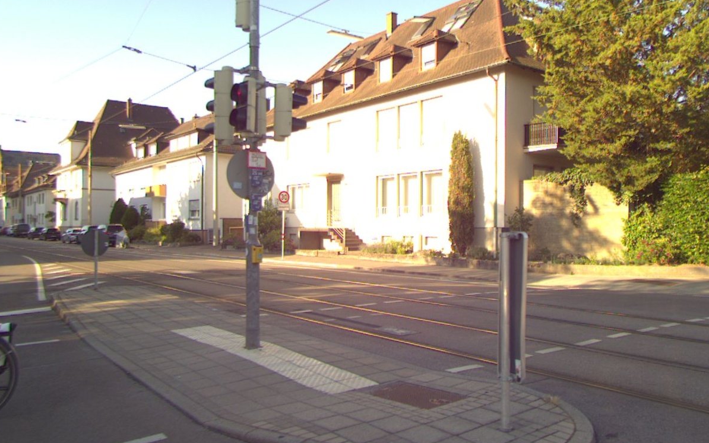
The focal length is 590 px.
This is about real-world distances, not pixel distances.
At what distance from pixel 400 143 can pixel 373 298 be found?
658 inches

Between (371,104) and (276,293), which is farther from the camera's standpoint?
(371,104)

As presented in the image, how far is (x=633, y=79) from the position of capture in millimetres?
19272

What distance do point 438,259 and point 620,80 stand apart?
30.3ft

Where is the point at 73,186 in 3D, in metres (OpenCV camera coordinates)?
(-33.44, -3.99, 70.32)

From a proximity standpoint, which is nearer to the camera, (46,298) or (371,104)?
(46,298)

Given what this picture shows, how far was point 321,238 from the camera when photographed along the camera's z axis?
32.7 m

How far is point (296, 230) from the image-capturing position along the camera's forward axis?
34823 millimetres

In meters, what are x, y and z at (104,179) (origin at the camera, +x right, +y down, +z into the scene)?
(-29.67, -4.82, 70.11)

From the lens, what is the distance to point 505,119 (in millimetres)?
22731

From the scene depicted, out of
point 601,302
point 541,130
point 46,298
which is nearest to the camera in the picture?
point 601,302

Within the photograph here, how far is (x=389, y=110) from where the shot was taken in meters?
28.3

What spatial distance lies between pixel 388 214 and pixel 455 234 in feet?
17.7

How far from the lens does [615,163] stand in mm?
18565

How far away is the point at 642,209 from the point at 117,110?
70.7m

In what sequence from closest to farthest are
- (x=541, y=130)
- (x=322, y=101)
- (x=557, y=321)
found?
(x=557, y=321)
(x=541, y=130)
(x=322, y=101)

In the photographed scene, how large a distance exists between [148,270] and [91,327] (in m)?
11.7

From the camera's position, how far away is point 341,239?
29.0 m

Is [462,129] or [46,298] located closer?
[46,298]

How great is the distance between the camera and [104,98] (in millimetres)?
76187

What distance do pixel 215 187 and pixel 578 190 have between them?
1104 inches

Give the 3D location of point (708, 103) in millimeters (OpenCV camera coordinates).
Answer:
(12021, -3869, 20027)

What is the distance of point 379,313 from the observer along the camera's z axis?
32.2 ft
